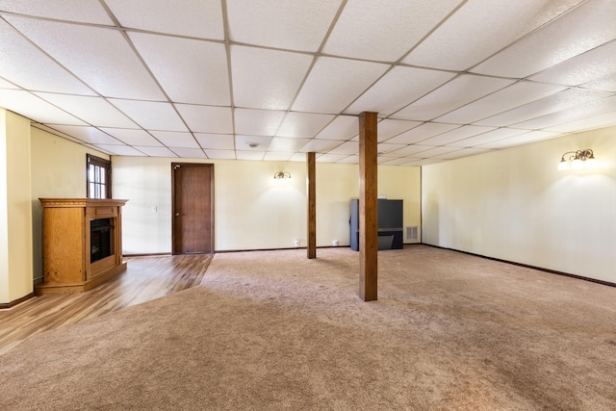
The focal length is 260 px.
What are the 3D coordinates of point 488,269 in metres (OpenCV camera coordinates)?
(3.47, 1.24, 4.96)

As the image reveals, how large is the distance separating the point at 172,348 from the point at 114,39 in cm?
248

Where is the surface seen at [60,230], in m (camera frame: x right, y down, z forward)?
(-3.65, 0.37, 3.80)

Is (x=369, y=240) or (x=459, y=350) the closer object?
(x=459, y=350)

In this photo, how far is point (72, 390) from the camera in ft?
5.77

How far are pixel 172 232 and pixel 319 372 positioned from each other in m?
5.71

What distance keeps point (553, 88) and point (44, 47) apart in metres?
4.56

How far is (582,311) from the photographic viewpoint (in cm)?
303

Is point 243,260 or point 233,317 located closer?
point 233,317

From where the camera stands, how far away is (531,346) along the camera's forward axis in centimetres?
229

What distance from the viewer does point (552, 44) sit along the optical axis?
1931 millimetres

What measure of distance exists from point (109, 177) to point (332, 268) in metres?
5.61

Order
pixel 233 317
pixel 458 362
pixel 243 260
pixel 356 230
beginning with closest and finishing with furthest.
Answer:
pixel 458 362, pixel 233 317, pixel 243 260, pixel 356 230

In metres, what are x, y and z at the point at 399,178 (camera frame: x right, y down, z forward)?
(2.85, -0.83, 7.99)

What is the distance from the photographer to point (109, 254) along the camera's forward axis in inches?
185

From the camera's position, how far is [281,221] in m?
7.09

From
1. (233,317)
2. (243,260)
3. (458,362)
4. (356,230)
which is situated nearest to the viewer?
(458,362)

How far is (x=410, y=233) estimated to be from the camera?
802 centimetres

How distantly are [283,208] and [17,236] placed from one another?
4.87 m

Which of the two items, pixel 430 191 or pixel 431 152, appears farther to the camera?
pixel 430 191

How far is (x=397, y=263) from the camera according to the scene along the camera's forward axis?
5508 millimetres

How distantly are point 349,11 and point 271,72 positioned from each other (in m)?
0.95

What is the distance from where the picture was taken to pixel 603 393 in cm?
174
